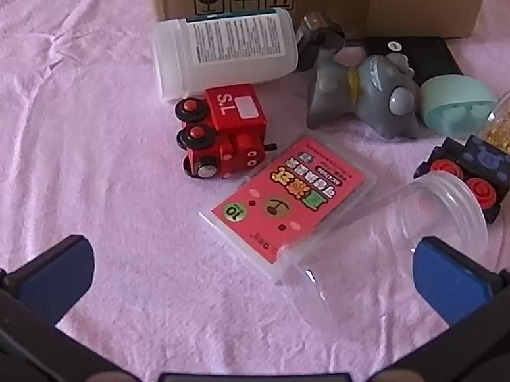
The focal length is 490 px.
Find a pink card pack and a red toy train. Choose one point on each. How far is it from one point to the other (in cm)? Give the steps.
Pink card pack: at (293, 199), depth ≈ 26.0 cm
Red toy train: at (224, 130), depth ≈ 27.1 cm
Gap in the image plane ≈ 5.3 cm
Depth gap = 27.1 - 26.0 = 1.1 cm
Total distance = √(gap in the image plane² + depth gap²) = √(5.3² + 1.1²) = 5.4 cm
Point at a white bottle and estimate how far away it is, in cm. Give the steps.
Position in the image: (224, 54)
Opposite edges: (154, 63), (295, 38)
Size in pixels = √((295 - 154)² + (63 - 38)²) = 143 px
Real size ≈ 8.4 cm
Depth = focal length · real size / size in pixels = 490 · 8.4 / 143 = 28.8 cm
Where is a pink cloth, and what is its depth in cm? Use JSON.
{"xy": [50, 110], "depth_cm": 31.5}
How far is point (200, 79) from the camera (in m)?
0.280
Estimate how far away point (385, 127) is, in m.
0.291
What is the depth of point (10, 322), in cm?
7.2
